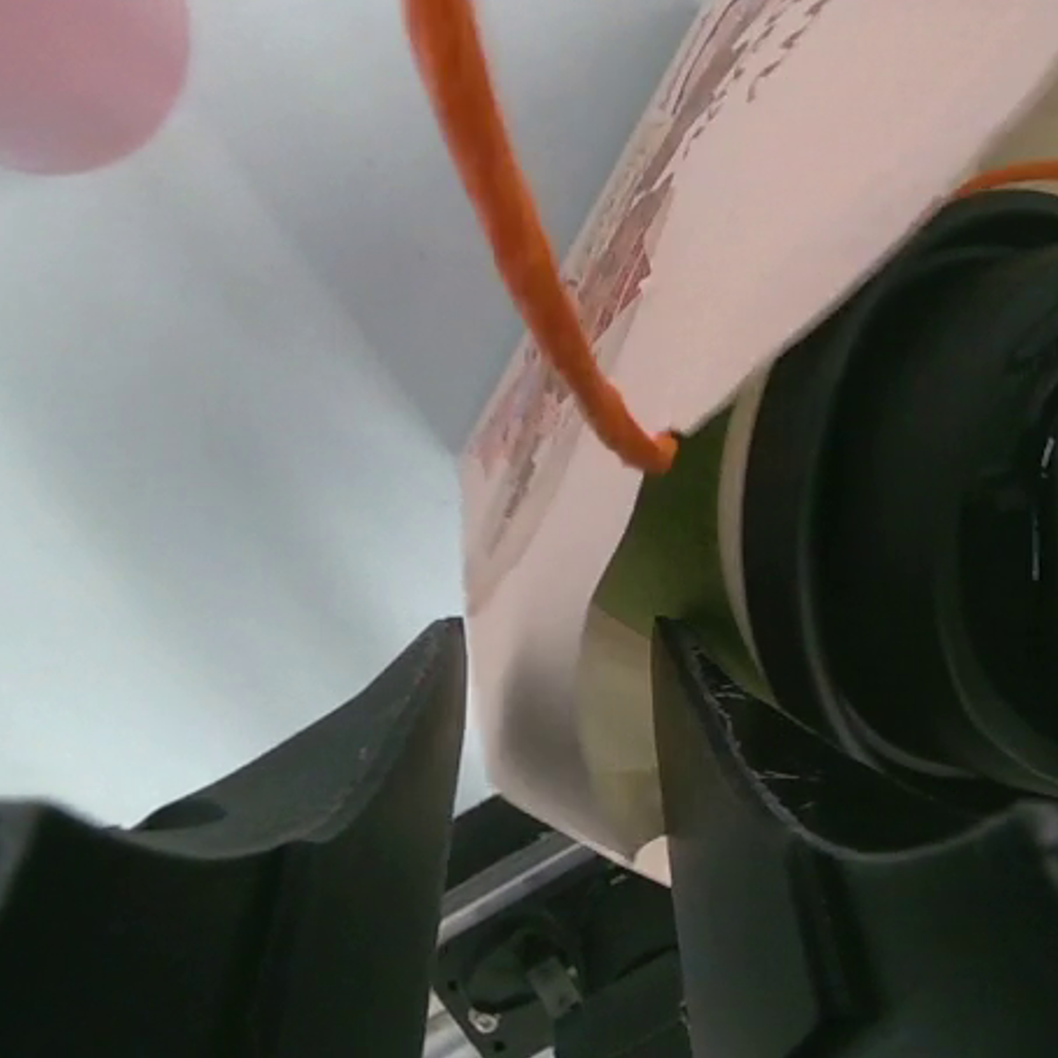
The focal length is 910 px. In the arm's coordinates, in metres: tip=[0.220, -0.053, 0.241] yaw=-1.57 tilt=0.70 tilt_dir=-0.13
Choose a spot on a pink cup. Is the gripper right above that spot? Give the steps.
Pink cup: pixel (38, 57)
Spot straight below the gripper: (556, 621)
Gap right in the image ≈ -0.131 m
Gap up in the image ≈ 0.124 m
Image right, in the arm's axes = (cos(yaw), sin(yaw)) = (cos(-1.57), sin(-1.57)) = (0.001, -1.000)
Image up, in the arm's axes = (-sin(yaw), cos(yaw)) = (1.000, 0.001)
Move = gap right · image right + gap up · image up = -0.131 · (0.001, -1.000) + 0.124 · (1.000, 0.001) = (0.124, 0.131) m
Goal = tip + move = (0.220, -0.053) + (0.124, 0.131) = (0.344, 0.078) m
Distance to move = √(0.124² + 0.131²) = 0.180 m
Lined up (within 0.02 m)? 0.180 ≥ 0.02, so no
